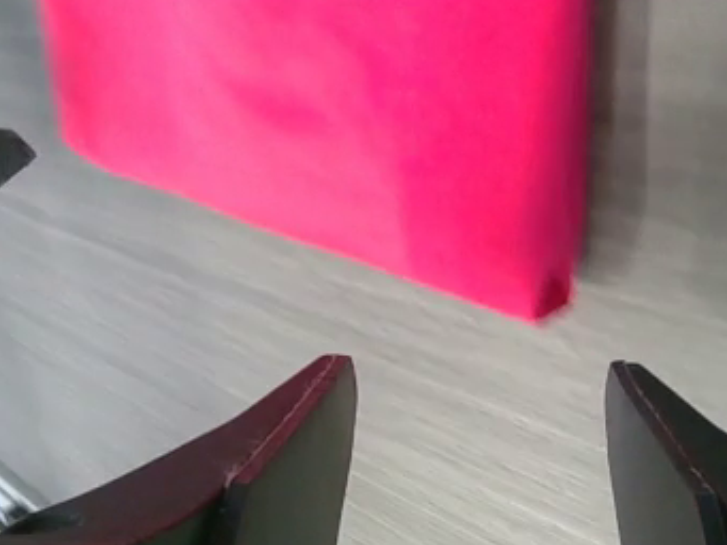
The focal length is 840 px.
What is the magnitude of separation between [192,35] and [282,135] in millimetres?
36

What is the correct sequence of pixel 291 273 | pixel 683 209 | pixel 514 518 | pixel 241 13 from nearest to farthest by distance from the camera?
pixel 683 209, pixel 241 13, pixel 514 518, pixel 291 273

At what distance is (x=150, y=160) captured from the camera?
0.833 feet

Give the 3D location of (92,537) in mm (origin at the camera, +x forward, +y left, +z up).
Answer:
(68, 20, -20)

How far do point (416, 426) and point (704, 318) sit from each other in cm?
10.7

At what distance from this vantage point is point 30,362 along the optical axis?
48.4cm

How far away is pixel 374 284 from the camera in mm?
233

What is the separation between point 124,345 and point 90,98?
14.1cm

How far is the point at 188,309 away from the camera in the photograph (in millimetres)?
321

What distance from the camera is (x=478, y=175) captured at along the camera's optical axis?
0.167 metres

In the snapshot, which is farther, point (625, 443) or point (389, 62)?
point (389, 62)

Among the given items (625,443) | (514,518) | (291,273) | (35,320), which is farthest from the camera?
(35,320)

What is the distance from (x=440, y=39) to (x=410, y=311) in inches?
3.31

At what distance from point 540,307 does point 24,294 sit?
347mm

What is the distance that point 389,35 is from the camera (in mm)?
171

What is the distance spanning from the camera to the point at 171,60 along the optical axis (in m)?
0.224

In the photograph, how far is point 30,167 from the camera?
37.6cm

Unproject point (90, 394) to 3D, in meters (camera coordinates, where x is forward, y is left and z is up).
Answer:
(0.437, 0.133, -0.061)

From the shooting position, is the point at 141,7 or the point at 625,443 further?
the point at 141,7

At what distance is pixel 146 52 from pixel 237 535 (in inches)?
7.10

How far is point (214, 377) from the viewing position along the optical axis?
1.077 ft

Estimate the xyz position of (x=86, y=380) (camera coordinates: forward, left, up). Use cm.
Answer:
(43.1, 13.3, -5.3)

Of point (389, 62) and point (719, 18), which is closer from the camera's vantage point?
point (719, 18)
